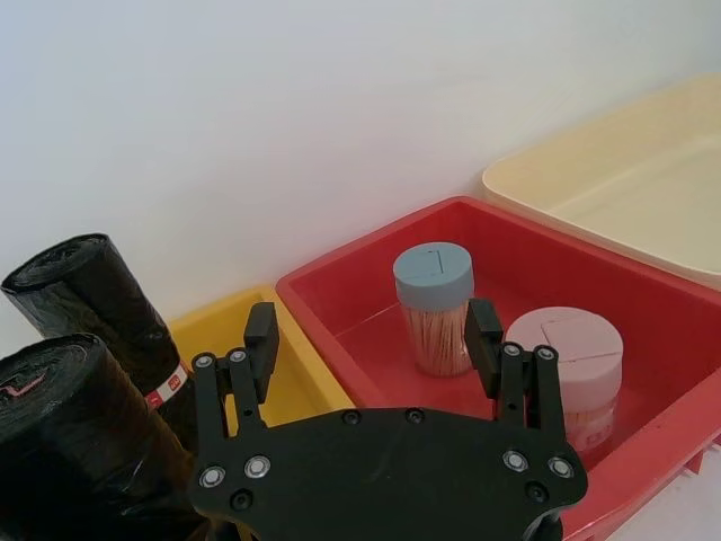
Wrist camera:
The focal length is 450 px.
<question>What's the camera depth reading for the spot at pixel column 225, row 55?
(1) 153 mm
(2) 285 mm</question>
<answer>2</answer>
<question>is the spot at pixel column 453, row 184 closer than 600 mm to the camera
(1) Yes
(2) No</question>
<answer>1</answer>
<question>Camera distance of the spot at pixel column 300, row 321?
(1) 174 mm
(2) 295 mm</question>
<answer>2</answer>
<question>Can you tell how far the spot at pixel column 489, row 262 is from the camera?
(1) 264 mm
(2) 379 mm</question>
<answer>2</answer>
